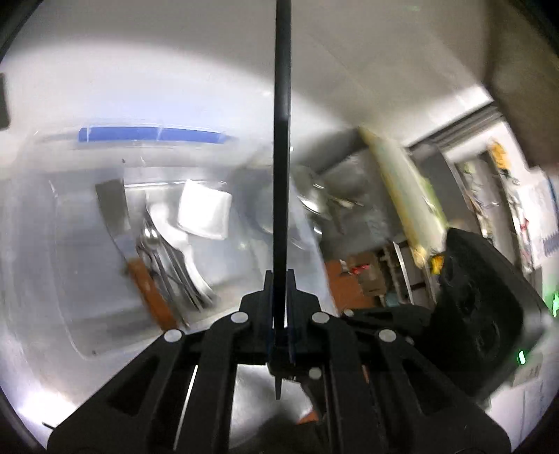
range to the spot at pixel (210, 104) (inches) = 10.6
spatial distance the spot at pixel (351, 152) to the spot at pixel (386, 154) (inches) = 5.5
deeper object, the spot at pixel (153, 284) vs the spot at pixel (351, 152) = spot at pixel (351, 152)
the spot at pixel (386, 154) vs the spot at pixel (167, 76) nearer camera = spot at pixel (167, 76)
